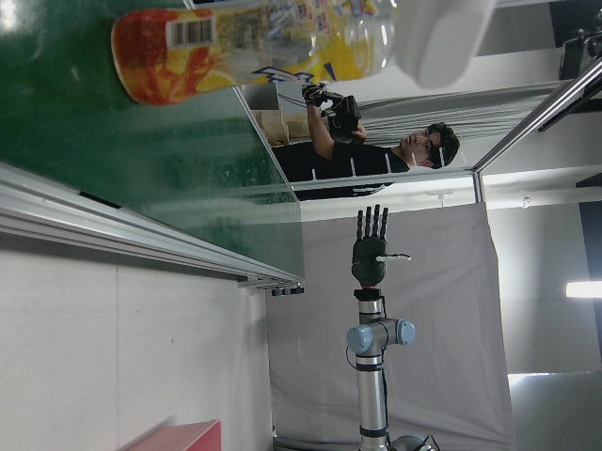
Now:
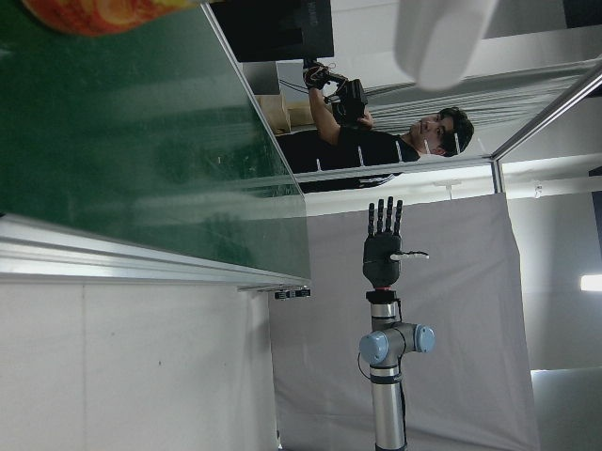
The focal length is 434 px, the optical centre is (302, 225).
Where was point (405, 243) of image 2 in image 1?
[390, 247]
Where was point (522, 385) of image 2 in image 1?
[499, 380]
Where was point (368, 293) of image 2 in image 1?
[356, 291]
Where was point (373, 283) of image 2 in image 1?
[361, 282]
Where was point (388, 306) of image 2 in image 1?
[374, 303]
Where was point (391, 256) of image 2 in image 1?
[377, 258]
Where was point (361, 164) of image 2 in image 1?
[353, 175]
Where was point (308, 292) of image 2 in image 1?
[301, 290]
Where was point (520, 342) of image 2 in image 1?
[497, 340]
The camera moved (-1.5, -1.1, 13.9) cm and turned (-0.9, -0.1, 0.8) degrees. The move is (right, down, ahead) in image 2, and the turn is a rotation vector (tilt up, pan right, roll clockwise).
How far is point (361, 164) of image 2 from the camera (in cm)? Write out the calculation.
Match in image 1: (353, 175)
Lens distortion: small
With the camera's turn undone = (353, 175) rotated by (0.9, 0.1, -0.8) degrees = (353, 167)
Parallax in x = 353 - 361 = -8 px, too small to triangulate
Estimated depth ~ 182.8 cm
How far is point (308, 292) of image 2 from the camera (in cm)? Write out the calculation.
Match in image 1: (301, 290)
Lens distortion: small
With the camera's turn undone = (301, 290) rotated by (0.9, 0.1, -0.8) degrees = (303, 283)
Parallax in y = 283 - 292 = -9 px, too small to triangulate
Estimated depth ~ 139.9 cm
